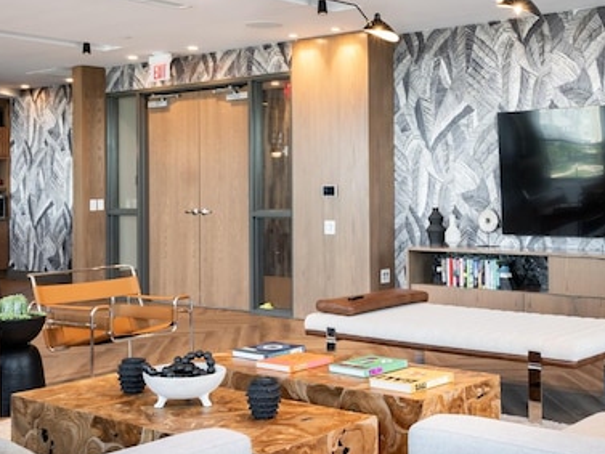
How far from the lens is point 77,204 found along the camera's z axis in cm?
1105

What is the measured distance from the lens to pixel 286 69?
9151 mm

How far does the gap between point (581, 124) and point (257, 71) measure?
3497 millimetres

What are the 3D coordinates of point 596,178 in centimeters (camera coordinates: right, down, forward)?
(240, -39, 740)

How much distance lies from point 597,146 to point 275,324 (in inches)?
133

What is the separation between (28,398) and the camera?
4029mm

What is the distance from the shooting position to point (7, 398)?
17.2 ft

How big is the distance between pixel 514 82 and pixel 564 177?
95cm

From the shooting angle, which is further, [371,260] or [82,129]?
[82,129]

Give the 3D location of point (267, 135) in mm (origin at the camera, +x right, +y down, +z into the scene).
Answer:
(-367, -953, 9507)

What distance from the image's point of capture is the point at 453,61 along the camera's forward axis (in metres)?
8.27

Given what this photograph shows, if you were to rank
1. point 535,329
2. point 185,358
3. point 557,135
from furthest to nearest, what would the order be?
point 557,135
point 535,329
point 185,358

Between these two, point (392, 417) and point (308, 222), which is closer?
point (392, 417)

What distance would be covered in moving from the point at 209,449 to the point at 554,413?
3.33m

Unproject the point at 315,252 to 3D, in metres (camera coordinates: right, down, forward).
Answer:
(0.13, 0.24, 8.89)

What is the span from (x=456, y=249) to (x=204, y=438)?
18.9ft

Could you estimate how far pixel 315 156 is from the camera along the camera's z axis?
8.87 meters

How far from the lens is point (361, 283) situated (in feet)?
28.0

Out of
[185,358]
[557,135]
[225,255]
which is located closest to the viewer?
[185,358]

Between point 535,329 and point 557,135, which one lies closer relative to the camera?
point 535,329

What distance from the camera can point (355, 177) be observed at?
8.52 metres

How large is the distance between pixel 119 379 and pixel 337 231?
4790mm

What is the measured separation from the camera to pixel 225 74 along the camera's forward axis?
9.74 meters
